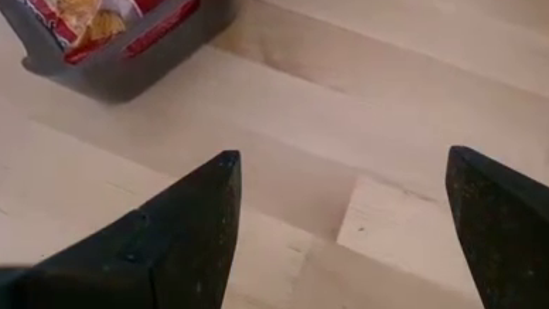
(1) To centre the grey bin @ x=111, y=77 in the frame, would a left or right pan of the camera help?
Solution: left
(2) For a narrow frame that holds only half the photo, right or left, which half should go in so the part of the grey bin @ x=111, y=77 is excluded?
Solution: right
